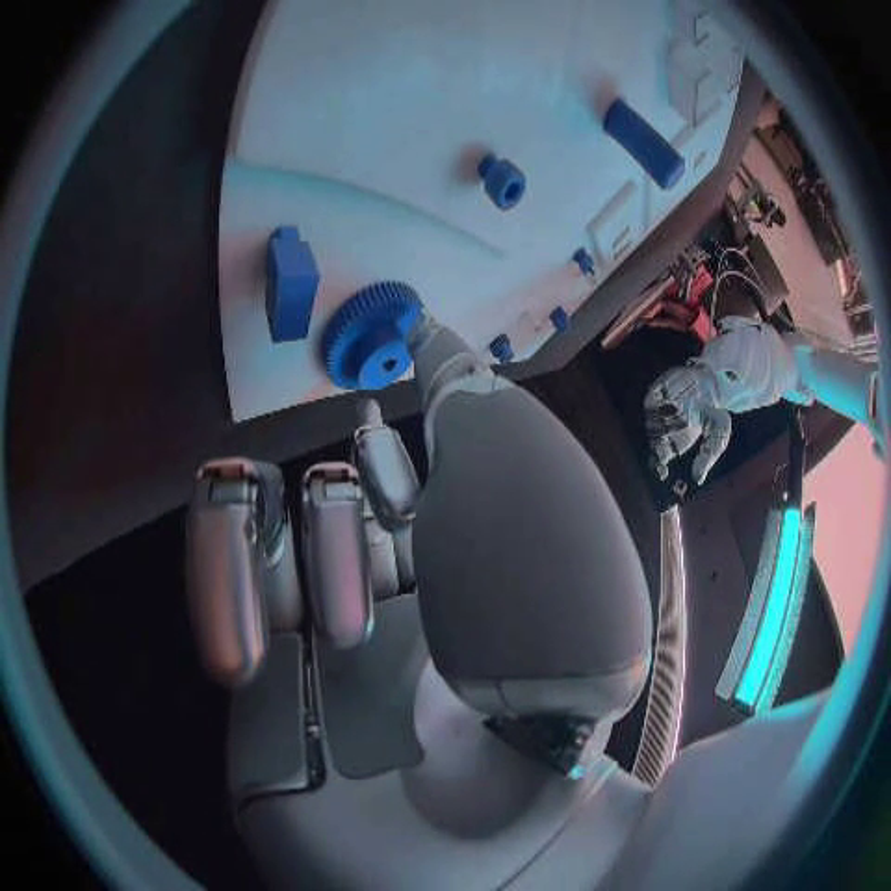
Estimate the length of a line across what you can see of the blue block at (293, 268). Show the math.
Physical size: about 3.2 cm
Edges: (293, 227), (293, 340)
Size in pixels = 340 - 227 = 113 px
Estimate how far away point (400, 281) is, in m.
0.114
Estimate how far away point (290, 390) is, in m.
0.132
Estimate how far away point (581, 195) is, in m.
0.111
